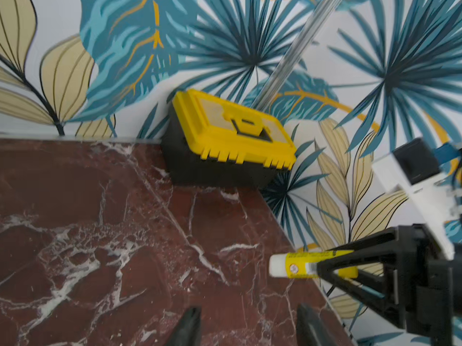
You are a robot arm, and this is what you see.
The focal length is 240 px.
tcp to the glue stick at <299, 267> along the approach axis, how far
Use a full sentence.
The axial distance from the jaws to the glue stick at <299, 267> is 13.3 cm.

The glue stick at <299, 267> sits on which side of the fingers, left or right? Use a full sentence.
To reach the glue stick at <299, 267>, the hand has to go right.

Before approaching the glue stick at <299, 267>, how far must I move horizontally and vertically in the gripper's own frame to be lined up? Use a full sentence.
In the end effector's frame, pointing the fingers straight at the glue stick at <299, 267> calls for a shift of 5.6 cm to the right and 11.4 cm down.

